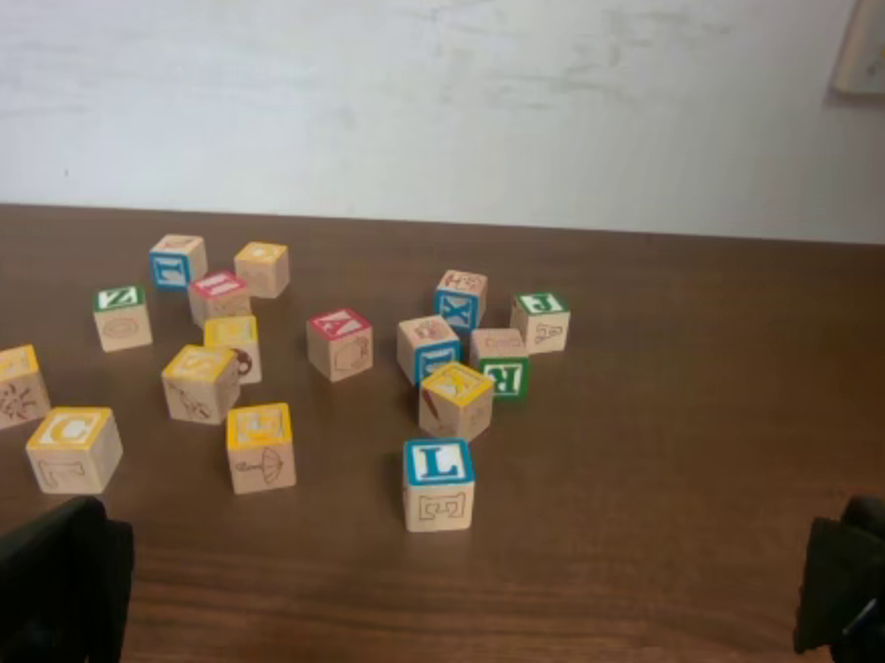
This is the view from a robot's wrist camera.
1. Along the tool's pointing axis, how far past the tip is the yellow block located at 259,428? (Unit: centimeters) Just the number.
19.6
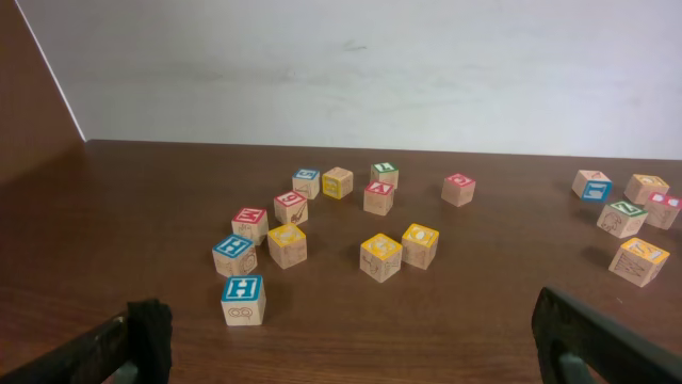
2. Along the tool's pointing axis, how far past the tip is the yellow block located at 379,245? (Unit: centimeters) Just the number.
21.4
